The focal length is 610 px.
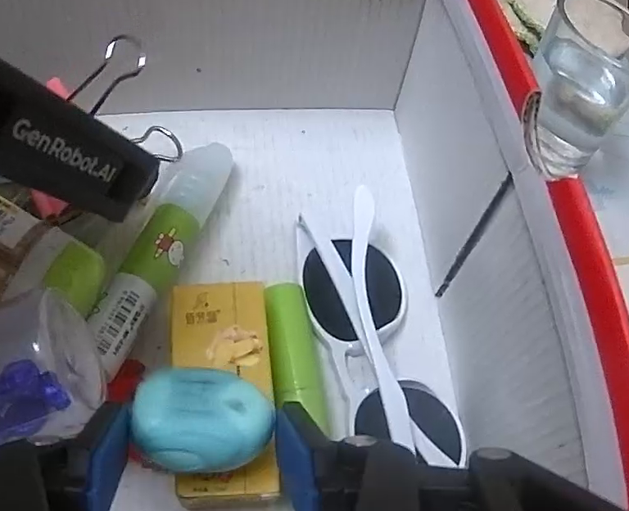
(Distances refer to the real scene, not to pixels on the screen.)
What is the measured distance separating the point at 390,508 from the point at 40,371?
10.3cm

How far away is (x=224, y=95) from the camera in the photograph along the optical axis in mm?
266

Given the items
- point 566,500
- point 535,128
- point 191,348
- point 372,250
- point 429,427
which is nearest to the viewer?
point 566,500

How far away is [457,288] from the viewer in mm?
218

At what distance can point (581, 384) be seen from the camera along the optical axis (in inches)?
5.32

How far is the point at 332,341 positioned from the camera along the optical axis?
0.220 metres

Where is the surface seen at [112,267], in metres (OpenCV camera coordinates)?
(-0.070, 0.004, 0.203)

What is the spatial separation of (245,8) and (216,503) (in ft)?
0.595

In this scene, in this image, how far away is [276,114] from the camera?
0.277 meters

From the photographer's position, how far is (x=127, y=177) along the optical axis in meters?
0.131

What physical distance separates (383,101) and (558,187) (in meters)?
0.148

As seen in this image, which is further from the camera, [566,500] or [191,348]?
[191,348]

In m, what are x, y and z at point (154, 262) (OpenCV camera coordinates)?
(-0.055, 0.002, 0.206)

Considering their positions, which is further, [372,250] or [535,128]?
[372,250]

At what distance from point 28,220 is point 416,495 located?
0.475 feet

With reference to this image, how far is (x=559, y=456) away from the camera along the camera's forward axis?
14.4cm

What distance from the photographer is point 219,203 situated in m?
0.249

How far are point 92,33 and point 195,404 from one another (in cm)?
16.5

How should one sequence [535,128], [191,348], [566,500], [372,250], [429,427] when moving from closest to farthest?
[566,500], [535,128], [191,348], [429,427], [372,250]

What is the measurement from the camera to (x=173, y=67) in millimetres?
247

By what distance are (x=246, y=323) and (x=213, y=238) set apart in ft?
0.197

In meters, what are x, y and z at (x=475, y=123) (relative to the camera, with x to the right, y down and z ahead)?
(0.054, -0.043, 0.194)

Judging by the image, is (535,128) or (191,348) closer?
(535,128)
